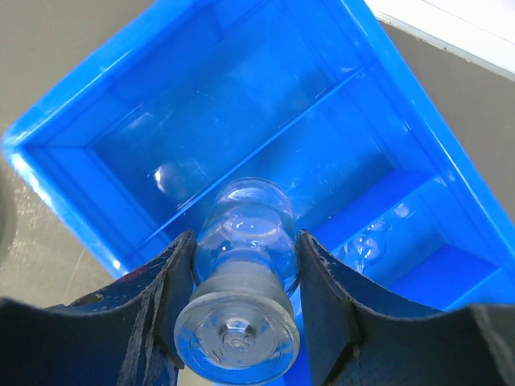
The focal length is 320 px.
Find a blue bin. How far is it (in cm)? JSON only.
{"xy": [292, 92], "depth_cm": 24.5}
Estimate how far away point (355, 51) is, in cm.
18.4
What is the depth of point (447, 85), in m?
0.25
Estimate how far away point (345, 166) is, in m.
0.26
